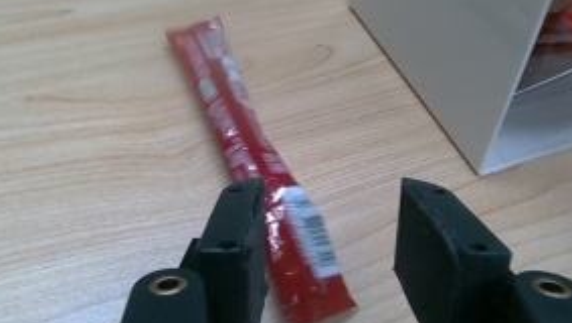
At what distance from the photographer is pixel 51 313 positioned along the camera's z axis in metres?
0.13

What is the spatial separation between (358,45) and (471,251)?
17.7 centimetres

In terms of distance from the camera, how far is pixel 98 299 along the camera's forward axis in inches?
5.35

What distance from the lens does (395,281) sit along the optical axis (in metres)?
0.15

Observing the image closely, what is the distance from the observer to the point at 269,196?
0.15 m

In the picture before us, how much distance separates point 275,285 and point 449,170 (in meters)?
0.09

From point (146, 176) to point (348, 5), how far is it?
0.15 meters

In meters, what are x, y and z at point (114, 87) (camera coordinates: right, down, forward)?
(-0.075, -0.032, 0.193)

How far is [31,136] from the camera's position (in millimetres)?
173

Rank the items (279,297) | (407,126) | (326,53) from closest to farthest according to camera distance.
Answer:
1. (279,297)
2. (407,126)
3. (326,53)

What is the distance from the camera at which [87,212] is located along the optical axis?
0.15m

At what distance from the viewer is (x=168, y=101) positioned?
19.2cm

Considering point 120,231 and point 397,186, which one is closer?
point 120,231

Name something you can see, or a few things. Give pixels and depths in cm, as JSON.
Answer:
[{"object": "worktop", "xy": [13, 130], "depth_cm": 17.4}, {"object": "red sachet", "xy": [259, 164], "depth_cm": 16.3}]

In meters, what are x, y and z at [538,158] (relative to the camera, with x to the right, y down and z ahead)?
(0.113, -0.001, 0.195)

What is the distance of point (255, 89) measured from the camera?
203 mm

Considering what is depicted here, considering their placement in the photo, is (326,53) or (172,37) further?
(326,53)

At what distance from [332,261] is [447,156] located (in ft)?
0.26
